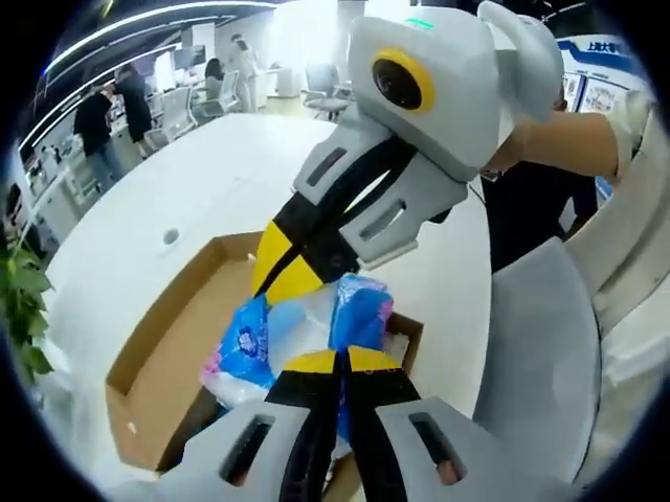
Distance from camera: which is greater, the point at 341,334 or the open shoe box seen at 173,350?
The open shoe box seen at 173,350.

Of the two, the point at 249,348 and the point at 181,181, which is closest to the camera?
The point at 249,348.

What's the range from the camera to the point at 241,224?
~38.1 cm.

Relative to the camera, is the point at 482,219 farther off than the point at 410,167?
Yes.

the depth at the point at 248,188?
~45.2 cm.

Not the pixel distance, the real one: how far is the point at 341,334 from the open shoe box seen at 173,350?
~23.7 cm.

